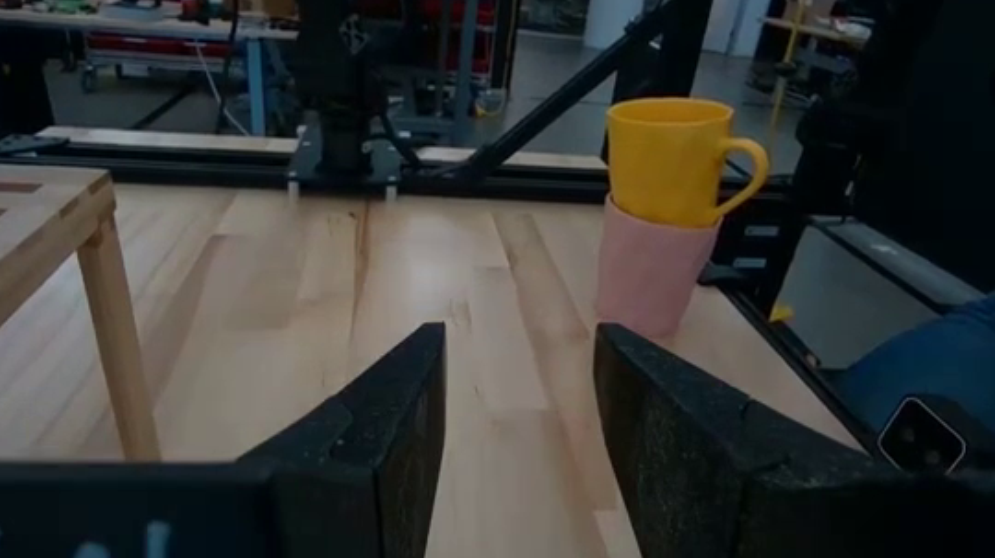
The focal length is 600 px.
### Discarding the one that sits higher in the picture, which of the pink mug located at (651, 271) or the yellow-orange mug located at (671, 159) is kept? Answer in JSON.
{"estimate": "the pink mug"}

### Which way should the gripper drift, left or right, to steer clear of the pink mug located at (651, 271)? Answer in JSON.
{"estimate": "left"}

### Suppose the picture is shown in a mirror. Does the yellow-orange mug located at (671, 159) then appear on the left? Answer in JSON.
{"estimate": "yes"}

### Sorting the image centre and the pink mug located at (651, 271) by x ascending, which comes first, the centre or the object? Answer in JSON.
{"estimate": "the centre"}

